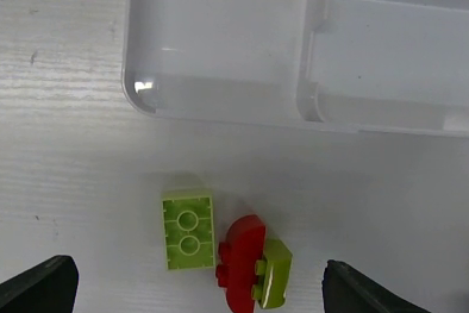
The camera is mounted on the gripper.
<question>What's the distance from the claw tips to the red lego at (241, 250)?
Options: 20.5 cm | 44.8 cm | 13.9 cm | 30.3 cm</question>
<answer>13.9 cm</answer>
